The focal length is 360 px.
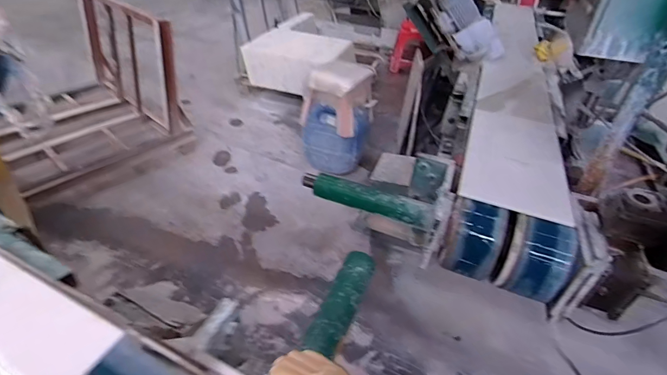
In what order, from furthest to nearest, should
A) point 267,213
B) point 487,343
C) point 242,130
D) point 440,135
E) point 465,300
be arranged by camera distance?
1. point 242,130
2. point 440,135
3. point 267,213
4. point 465,300
5. point 487,343

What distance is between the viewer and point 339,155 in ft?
7.491

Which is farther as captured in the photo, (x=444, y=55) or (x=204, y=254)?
(x=444, y=55)

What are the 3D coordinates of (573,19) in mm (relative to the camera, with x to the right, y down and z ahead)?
(686, -482, 1029)

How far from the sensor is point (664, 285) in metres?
1.254

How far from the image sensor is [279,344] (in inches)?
55.94

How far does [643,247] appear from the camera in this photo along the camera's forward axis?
97.0 centimetres

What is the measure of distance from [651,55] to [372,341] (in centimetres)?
134.0

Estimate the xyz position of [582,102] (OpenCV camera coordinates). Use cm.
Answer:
(104.7, -36.1, 153.4)

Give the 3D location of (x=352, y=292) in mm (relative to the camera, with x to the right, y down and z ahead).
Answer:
(45, 254, 889)

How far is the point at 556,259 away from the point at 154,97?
2392mm

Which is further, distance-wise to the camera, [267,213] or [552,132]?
[267,213]

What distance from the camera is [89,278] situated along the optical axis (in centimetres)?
159.2

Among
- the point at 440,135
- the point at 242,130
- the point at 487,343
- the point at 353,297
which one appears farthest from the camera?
the point at 242,130

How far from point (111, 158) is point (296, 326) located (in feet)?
4.754

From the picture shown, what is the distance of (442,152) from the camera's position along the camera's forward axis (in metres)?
1.894

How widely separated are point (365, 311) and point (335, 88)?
1179mm

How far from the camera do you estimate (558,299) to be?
1.030 m

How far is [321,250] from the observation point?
182.8 centimetres

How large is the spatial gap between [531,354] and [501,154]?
778 mm

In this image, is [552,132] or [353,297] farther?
[552,132]

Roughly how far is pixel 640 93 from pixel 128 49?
2.596 m

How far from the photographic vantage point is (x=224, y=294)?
1617mm
